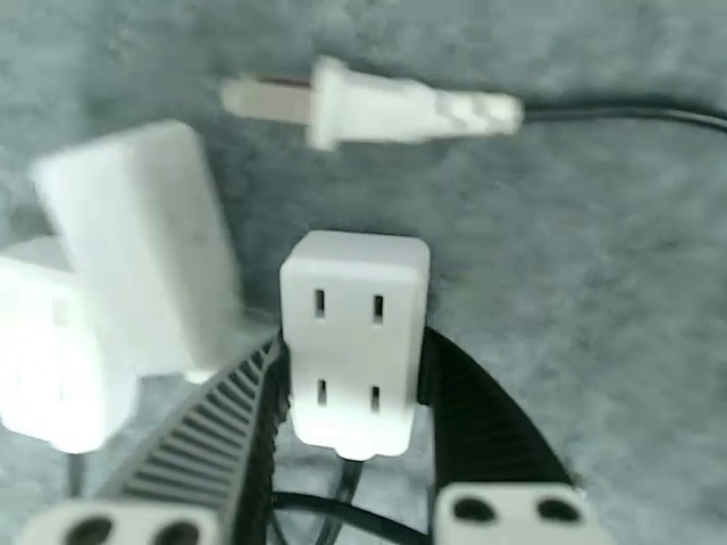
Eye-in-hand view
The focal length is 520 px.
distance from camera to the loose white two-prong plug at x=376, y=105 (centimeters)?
10.9 centimeters
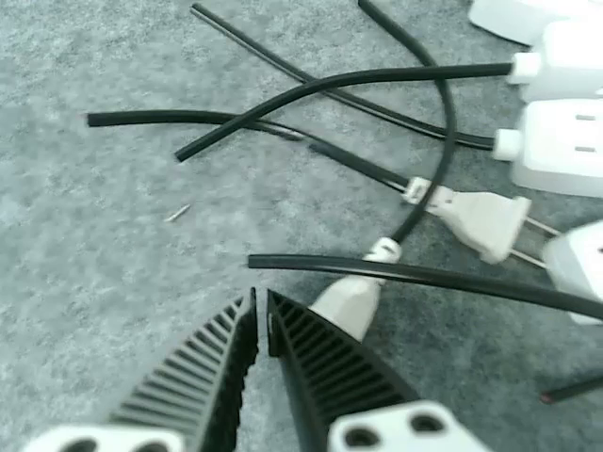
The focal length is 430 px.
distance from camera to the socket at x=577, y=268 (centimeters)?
12.0 centimeters
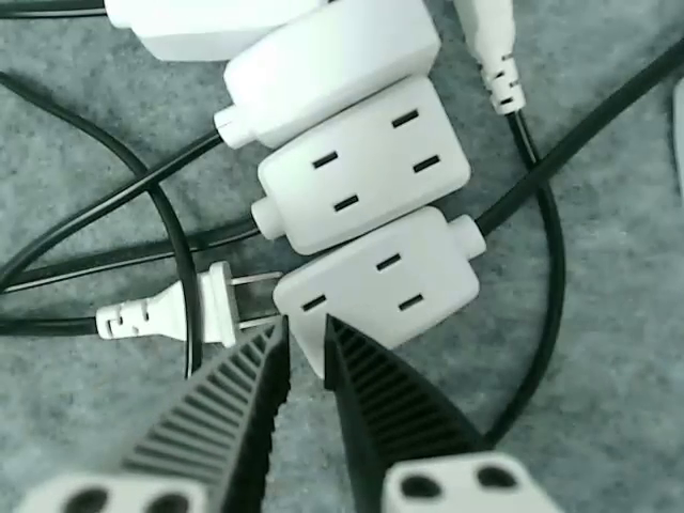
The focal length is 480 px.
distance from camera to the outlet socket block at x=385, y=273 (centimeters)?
11.0 centimeters
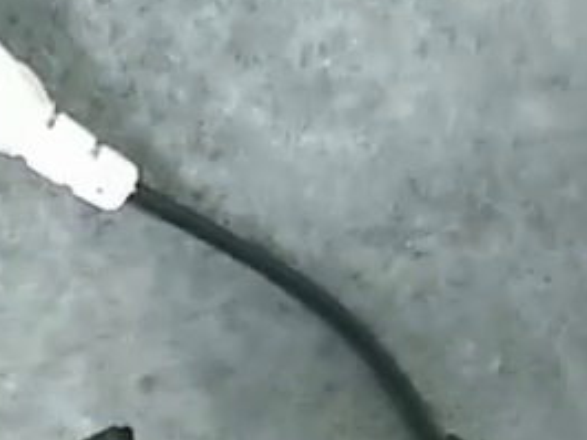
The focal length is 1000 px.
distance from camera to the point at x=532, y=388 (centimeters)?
17.3 centimeters
